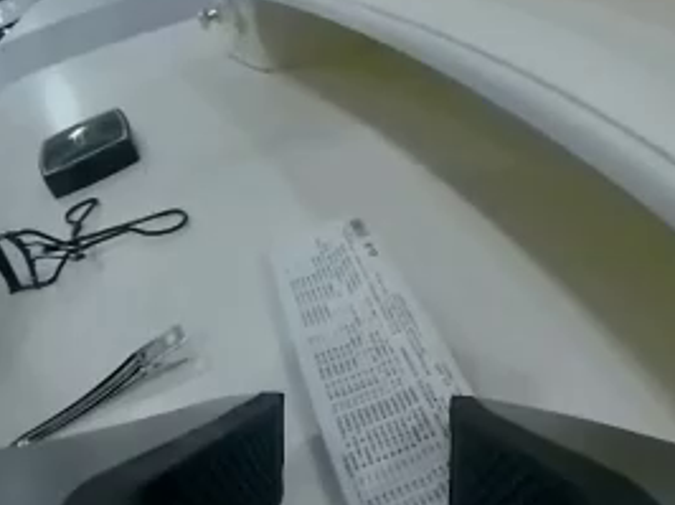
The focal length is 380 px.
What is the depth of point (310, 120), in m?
0.262
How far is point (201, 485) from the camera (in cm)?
6.4
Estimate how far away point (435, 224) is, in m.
0.186
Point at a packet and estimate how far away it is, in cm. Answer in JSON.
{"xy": [361, 346], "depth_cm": 12.9}
